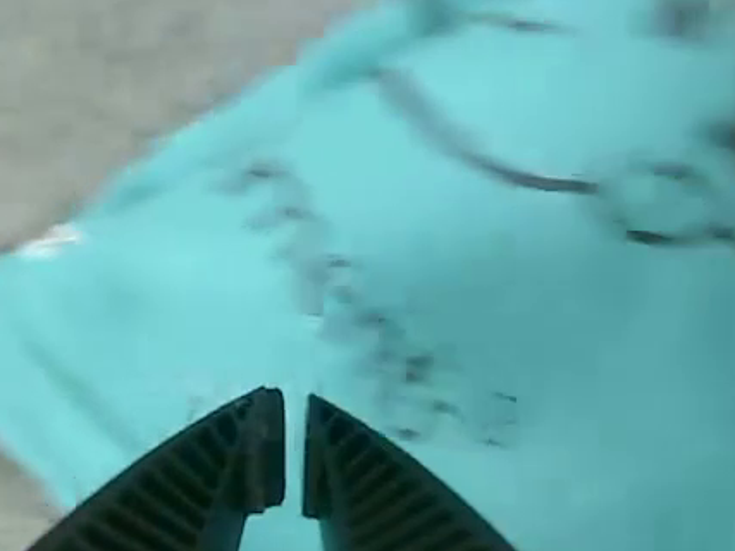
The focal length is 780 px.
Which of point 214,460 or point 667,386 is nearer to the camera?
point 214,460

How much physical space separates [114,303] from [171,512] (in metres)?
0.077

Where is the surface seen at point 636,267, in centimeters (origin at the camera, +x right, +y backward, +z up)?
(5.7, -17.2, 0.2)

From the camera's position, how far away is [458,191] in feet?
0.538

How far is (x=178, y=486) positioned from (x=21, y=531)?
0.100 m

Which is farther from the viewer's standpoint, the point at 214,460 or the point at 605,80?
the point at 605,80

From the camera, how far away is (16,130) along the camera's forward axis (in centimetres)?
15.6

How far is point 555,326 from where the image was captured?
17.3cm

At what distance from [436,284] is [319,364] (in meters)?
0.031

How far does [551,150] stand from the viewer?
0.537ft

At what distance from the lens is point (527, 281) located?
0.557ft

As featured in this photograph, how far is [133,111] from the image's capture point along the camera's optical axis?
15.8cm

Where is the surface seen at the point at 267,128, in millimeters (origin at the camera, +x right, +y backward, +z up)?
(-21, -160, 30)

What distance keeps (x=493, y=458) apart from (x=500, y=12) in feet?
0.306

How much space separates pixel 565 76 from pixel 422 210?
0.128 ft

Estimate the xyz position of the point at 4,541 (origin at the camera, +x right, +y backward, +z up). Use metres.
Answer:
(-0.086, -0.180, -0.063)

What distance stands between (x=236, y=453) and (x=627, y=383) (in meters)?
0.100

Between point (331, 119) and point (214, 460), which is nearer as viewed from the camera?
point (214, 460)

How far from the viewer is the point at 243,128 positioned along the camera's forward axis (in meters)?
0.160

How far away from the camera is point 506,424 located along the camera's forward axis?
0.567 feet

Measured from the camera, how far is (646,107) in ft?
0.540
